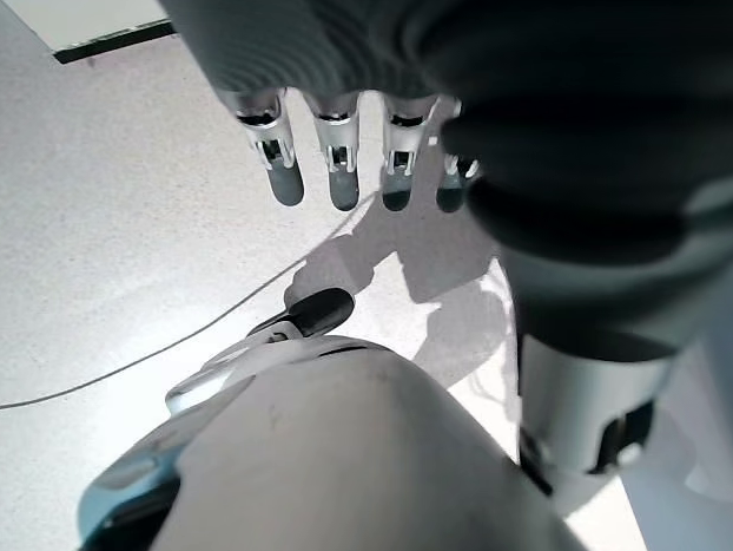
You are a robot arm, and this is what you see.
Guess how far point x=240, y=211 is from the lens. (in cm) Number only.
66.8

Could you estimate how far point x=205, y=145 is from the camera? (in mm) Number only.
667

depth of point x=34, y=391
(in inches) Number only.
22.4

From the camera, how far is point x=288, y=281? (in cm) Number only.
67.3

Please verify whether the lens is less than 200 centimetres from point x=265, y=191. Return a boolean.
true

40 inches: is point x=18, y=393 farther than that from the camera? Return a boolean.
false

